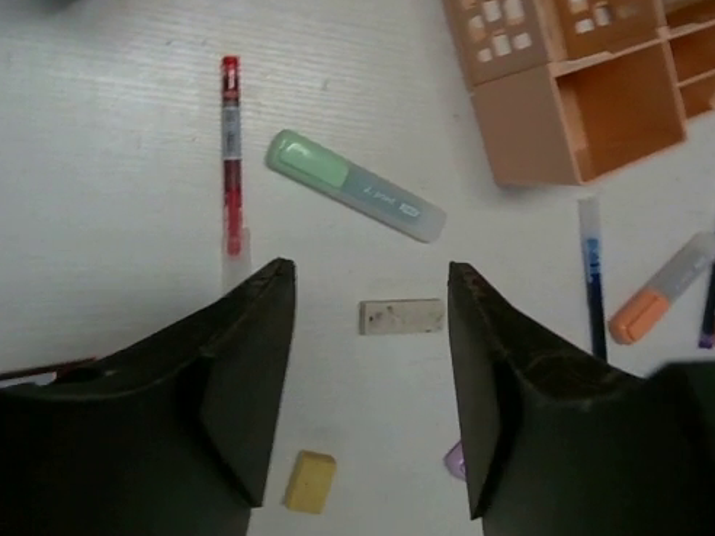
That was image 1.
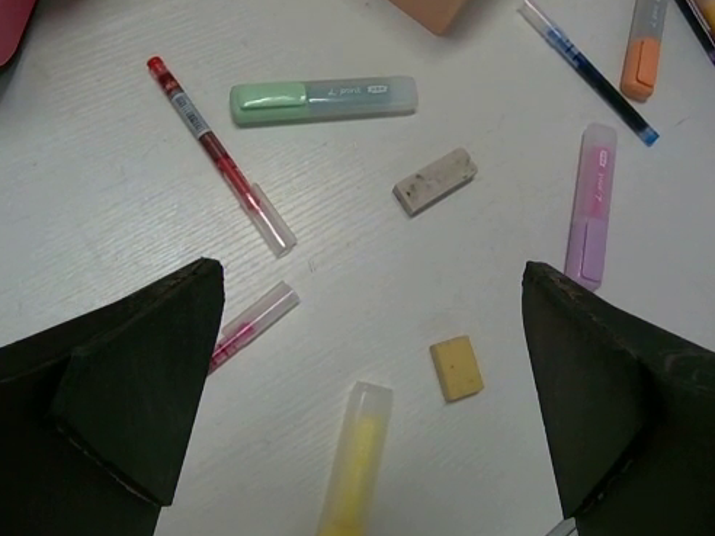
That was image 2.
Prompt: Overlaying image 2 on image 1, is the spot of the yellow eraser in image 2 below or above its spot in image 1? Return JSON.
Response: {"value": "above"}

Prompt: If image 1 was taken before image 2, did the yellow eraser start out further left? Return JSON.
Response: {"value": "yes"}

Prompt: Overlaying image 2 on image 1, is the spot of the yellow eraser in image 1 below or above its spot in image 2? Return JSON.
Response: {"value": "below"}

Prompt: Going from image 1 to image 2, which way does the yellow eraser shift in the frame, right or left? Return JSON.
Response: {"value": "right"}

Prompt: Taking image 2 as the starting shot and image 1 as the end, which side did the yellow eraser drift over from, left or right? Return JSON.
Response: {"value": "right"}

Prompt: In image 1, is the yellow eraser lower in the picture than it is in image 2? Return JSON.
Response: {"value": "yes"}

